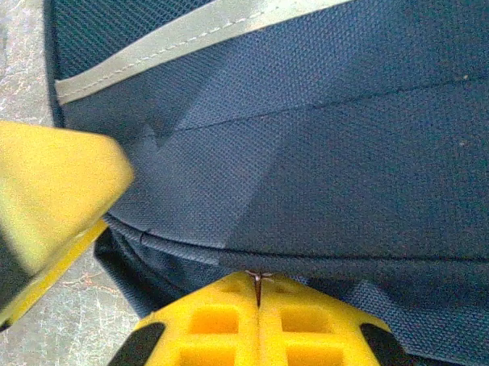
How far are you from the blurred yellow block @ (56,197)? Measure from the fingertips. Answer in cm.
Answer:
It measures 5.9cm.
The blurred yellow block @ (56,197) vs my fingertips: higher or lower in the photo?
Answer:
The blurred yellow block @ (56,197) is higher in the photo.
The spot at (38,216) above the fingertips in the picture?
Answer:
Yes.
